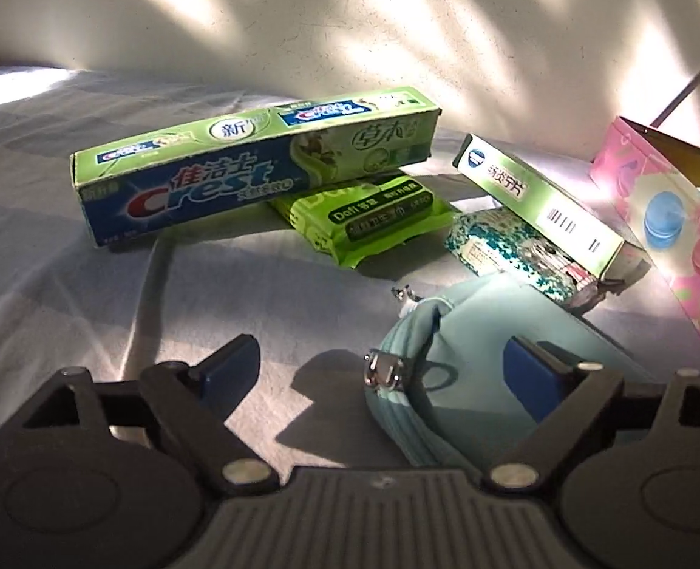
depth excess of the patterned packet near column 513, row 253 over the point at column 593, row 400 (cm)	14
depth to the small green medicine box near column 543, row 204 (cm)	24
the point at column 600, row 31 vs the green wipes pack near column 373, row 217 farther	point at column 600, row 31
the striped bed sheet near column 27, row 235 distance to camera (cm)	20
the green Crest toothpaste box near column 252, row 162/the point at column 160, row 391 farther from lens	green Crest toothpaste box near column 252, row 162
the point at column 10, row 214 camera range (cm)	20
real distance the green wipes pack near column 373, row 217 to the green Crest toothpaste box near column 252, row 162 (cm)	7
